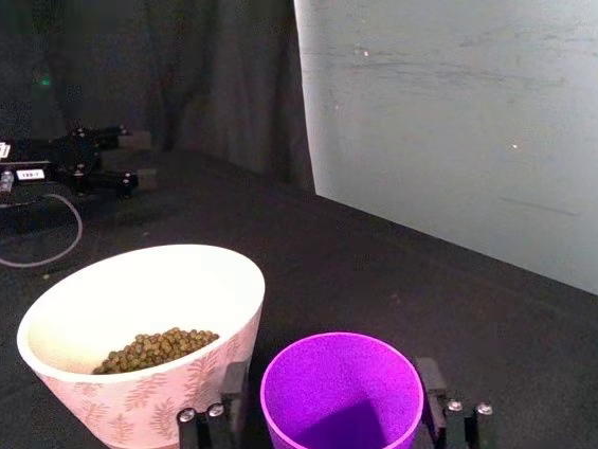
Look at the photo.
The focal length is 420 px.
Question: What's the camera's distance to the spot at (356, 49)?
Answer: The distance from the camera to the spot at (356, 49) is 84.1 centimeters.

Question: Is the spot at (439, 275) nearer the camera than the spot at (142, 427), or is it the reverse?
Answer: Depth-wise, of the spot at (439, 275) and the spot at (142, 427), the nearer is the spot at (142, 427).

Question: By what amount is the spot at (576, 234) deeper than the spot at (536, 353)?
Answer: The spot at (576, 234) is farther from the camera than the spot at (536, 353) by 32.6 centimeters.

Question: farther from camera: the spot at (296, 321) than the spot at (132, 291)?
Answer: Yes.

